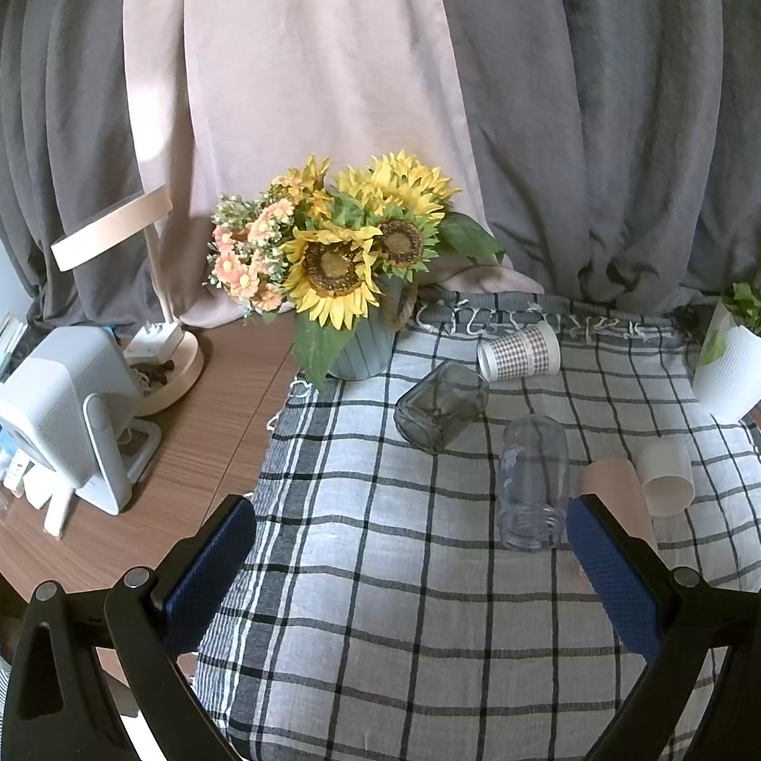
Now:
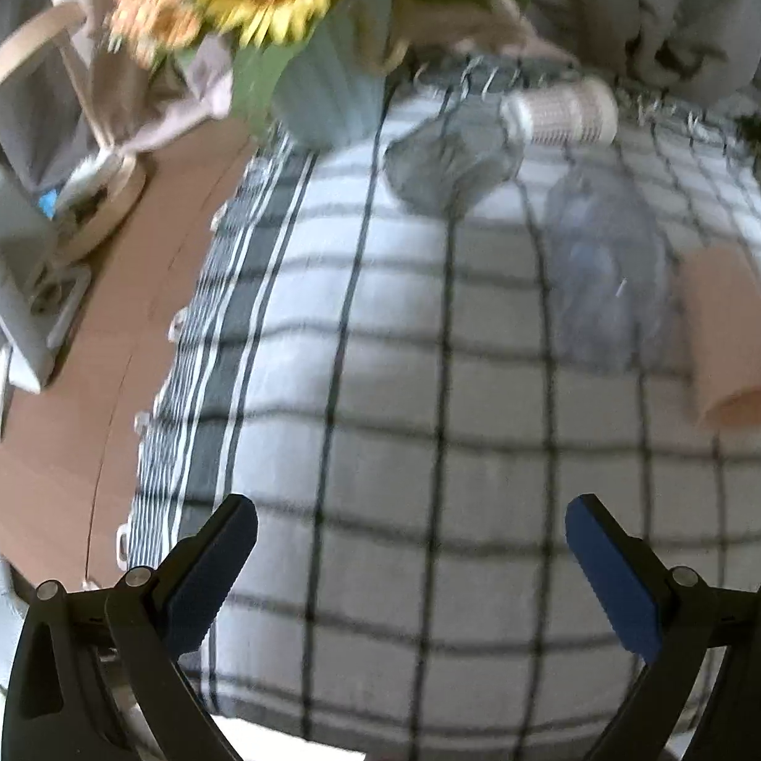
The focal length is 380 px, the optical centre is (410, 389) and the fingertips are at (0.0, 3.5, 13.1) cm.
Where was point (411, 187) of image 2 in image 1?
[411, 430]
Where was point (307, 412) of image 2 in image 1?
[343, 571]
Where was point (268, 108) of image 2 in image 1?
[325, 371]
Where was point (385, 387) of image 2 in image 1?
[392, 559]
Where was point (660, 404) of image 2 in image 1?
[565, 569]
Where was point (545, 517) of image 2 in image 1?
[486, 636]
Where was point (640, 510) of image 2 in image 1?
[551, 632]
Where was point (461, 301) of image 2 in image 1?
[440, 508]
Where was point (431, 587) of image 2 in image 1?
[415, 674]
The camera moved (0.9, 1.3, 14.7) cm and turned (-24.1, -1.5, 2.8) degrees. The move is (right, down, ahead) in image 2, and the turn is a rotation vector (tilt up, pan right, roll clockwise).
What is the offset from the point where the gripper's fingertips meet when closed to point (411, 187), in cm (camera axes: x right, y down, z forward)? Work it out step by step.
Same point in image 1: (411, 430)
Lens distortion: too large to triangulate
Depth ~ 23.2 cm
Right of the camera ~ 0.0 cm
Down from the camera ~ -13.7 cm
Offset = (right, down, depth) - fingertips = (0.0, -13.7, 23.2) - (0.0, 3.5, 13.1) = (0.0, -17.2, 10.1) cm
Between the fingers? no
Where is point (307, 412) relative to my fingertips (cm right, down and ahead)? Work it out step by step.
Same point in image 1: (343, 571)
Lens distortion: too large to triangulate
Depth ~ 20.5 cm
Right of the camera ~ -5.7 cm
Down from the camera ~ 1.3 cm
Offset = (right, down, depth) - fingertips = (-5.7, 1.3, 20.5) - (0.0, 3.5, 13.1) = (-5.7, -2.2, 7.4) cm
Between the fingers? no
